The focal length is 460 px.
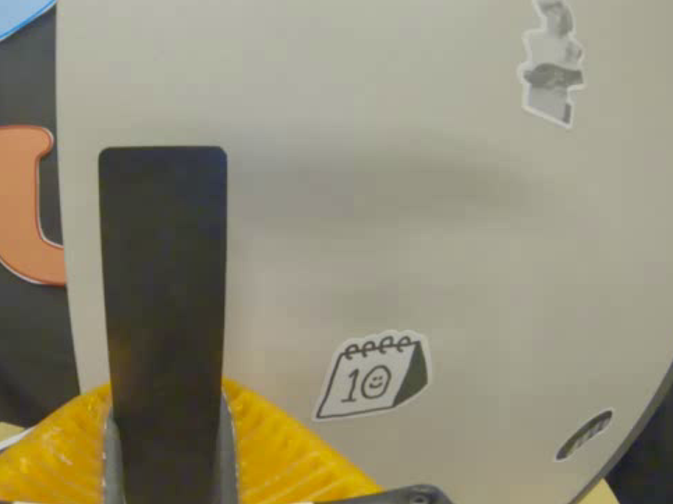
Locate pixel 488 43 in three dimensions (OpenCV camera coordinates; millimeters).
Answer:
(65, -84, 150)

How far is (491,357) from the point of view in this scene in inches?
7.39

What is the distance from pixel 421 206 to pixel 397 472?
141mm

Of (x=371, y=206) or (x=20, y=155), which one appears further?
(x=20, y=155)

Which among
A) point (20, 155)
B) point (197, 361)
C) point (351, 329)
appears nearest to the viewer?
point (197, 361)

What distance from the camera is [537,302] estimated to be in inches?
7.25

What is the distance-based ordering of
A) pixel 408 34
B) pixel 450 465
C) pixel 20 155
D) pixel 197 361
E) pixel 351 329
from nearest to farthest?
1. pixel 197 361
2. pixel 408 34
3. pixel 351 329
4. pixel 450 465
5. pixel 20 155

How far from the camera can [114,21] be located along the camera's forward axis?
0.123 m

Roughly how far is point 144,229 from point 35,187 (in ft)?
2.487

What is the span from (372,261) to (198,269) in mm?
69

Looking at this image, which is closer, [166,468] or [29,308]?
[166,468]

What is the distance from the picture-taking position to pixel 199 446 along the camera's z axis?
12.1 cm

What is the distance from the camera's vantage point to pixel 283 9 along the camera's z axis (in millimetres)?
134

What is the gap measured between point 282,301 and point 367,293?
0.031 metres

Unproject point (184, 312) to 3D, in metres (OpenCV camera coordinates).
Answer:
(-0.039, 0.019, 0.114)

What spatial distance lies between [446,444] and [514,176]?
138 mm

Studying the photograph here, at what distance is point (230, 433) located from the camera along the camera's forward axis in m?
0.112

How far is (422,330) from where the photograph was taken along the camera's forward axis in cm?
17.5

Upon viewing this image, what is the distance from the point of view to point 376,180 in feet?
0.507

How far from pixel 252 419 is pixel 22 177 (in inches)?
31.36

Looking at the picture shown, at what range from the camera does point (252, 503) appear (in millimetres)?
83

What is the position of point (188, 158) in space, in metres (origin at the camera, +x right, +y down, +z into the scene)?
(-0.035, -0.027, 0.105)
